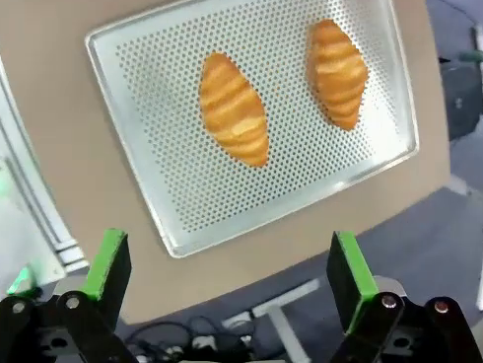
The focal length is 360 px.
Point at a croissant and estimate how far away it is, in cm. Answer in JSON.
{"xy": [233, 110], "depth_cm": 39.4}
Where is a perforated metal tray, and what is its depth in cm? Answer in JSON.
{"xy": [206, 197], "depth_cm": 45.8}
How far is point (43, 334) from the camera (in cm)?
7.9
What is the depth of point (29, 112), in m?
0.38
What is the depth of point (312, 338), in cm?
174.5
